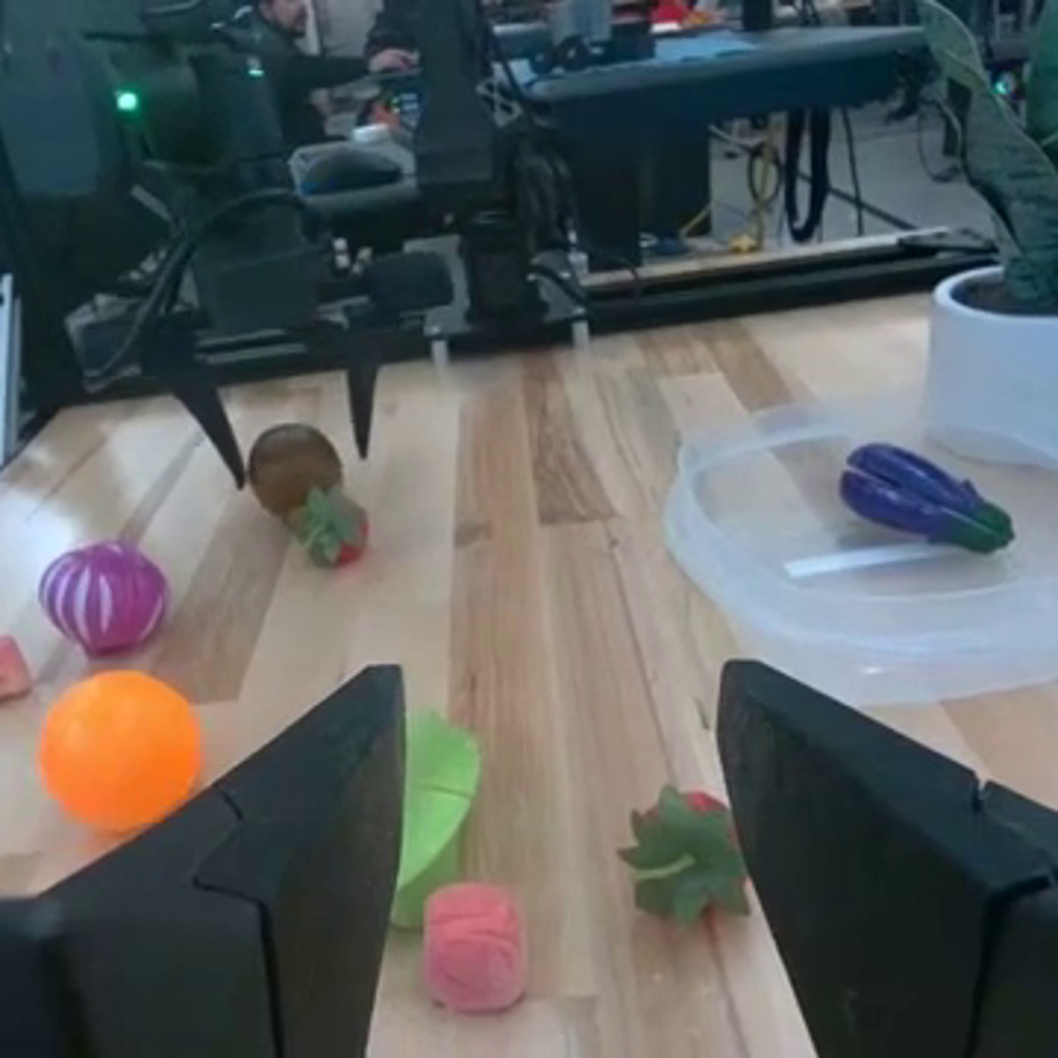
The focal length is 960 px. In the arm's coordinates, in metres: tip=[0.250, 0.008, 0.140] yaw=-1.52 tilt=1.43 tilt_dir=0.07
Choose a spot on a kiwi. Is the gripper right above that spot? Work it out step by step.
Kiwi: pixel (298, 468)
Spot straight below the gripper: below the picture
Gap right in the picture ≈ -0.115 m
Gap up in the picture ≈ 0.362 m
Picture right, in the arm's axes = (cos(yaw), sin(yaw)) = (cos(-1.52), sin(-1.52)) = (0.051, -0.999)
Picture up, in the arm's axes = (-sin(yaw), cos(yaw)) = (0.999, 0.051)
Move = gap right × picture right + gap up × picture up = -0.115 × (0.051, -0.999) + 0.362 × (0.999, 0.051) = (0.356, 0.133) m
New position = tip + move = (0.250, 0.008) + (0.356, 0.133) = (0.606, 0.141) m
Length of the move = √(0.356² + 0.133²) = 0.380 m
Lined up (within 0.02 m)? 0.380 ≥ 0.02, so no
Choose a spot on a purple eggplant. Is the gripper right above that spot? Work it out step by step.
Purple eggplant: pixel (903, 495)
Spot straight below the gripper: below the picture
Gap right in the picture ≈ 0.158 m
Gap up in the picture ≈ 0.273 m
Picture right, in the arm's axes = (cos(yaw), sin(yaw)) = (cos(-1.52), sin(-1.52)) = (0.051, -0.999)
Picture up, in the arm's axes = (-sin(yaw), cos(yaw)) = (0.999, 0.051)
Move = gap right × picture right + gap up × picture up = 0.158 × (0.051, -0.999) + 0.273 × (0.999, 0.051) = (0.281, -0.144) m
New position = tip + move = (0.250, 0.008) + (0.281, -0.144) = (0.531, -0.136) m
Length of the move = √(0.281² + (-0.144)²) = 0.316 m
Lined up (within 0.02 m)? 0.316 ≥ 0.02, so no
